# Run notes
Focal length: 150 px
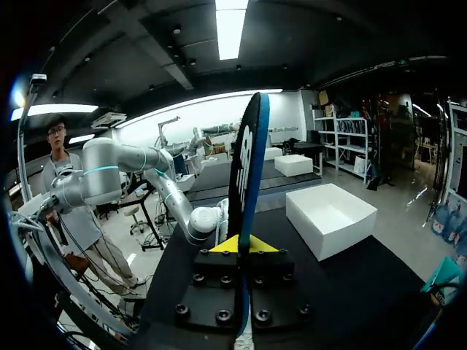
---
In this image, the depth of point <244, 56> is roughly 3.1 meters.
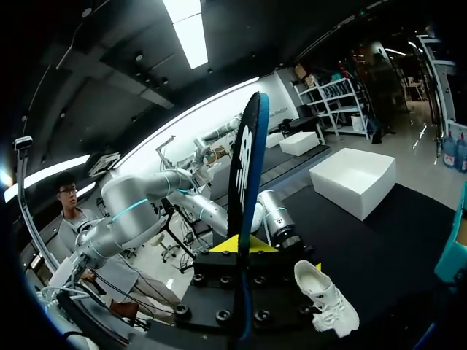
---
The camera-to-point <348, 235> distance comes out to 0.5 meters.
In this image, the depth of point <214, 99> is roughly 4.2 meters.
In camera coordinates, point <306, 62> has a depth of 3.3 meters.
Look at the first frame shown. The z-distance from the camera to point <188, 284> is 0.5 meters.
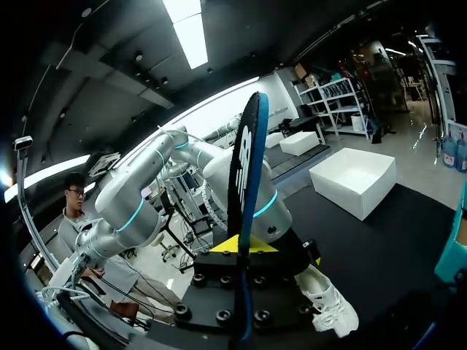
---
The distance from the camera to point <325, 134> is 4.1 meters.
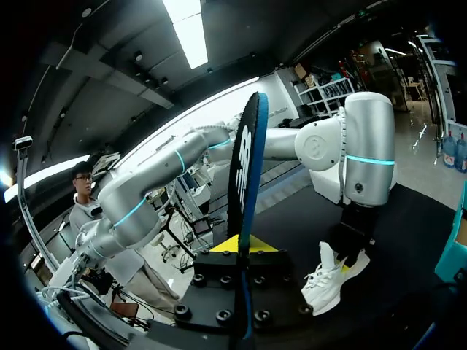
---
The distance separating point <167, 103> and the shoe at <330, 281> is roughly 4.8 meters.
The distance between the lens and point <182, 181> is 2.0 meters.
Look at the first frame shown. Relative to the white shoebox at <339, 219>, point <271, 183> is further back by 0.7 meters.
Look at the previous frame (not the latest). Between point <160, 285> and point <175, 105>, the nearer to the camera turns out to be point <160, 285>.
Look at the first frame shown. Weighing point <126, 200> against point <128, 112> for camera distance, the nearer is point <126, 200>.
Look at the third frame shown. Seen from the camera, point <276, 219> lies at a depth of 0.3 meters.
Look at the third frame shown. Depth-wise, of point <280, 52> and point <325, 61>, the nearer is point <325, 61>.
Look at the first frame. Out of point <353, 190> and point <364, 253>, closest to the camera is point <364, 253>.
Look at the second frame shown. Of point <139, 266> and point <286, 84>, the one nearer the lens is point <139, 266>.
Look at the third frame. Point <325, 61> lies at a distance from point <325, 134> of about 2.3 meters.
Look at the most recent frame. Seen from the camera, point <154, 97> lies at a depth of 2.8 meters.
